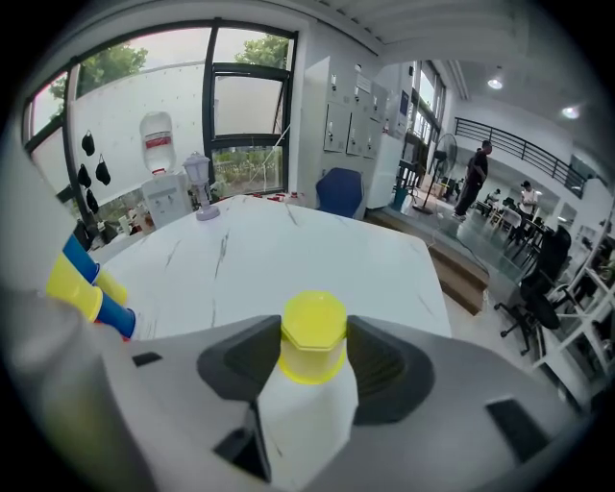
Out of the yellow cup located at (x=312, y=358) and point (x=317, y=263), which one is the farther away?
Point (x=317, y=263).

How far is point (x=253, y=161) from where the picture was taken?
Roughly 156.1 cm.

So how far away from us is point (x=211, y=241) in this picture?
Roughly 28.8 cm.

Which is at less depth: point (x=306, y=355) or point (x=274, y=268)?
Point (x=306, y=355).

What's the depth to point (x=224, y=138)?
Roughly 119.5 cm.

